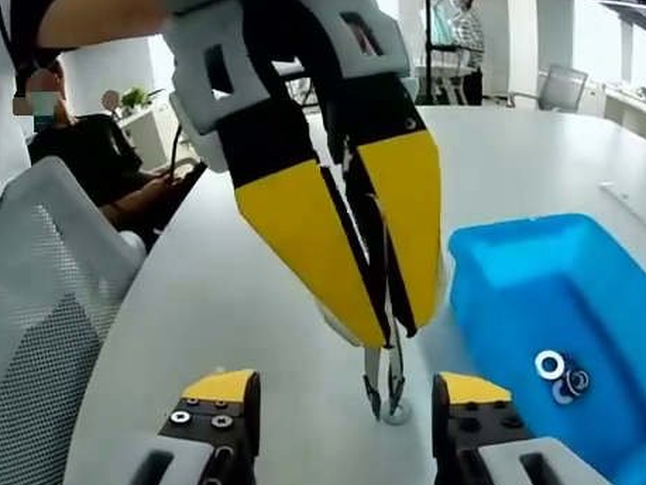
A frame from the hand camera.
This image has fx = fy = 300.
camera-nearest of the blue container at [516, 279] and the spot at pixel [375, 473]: The spot at pixel [375, 473].
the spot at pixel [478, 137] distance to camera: 43 cm.
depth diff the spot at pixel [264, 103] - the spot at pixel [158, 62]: -315 cm.
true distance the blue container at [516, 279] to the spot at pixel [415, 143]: 16 cm.
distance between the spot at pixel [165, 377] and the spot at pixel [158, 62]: 465 cm.
